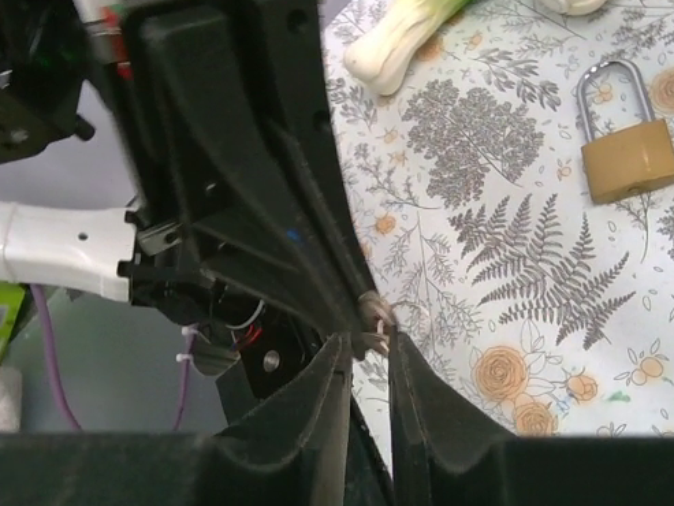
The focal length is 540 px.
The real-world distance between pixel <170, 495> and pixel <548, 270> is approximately 380 millimetres.
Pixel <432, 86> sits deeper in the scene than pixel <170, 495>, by 476 millimetres.
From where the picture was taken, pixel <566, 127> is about 407 millimetres away.
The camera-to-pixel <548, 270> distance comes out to 376 millimetres.
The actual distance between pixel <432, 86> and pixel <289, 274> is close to 371 millimetres.
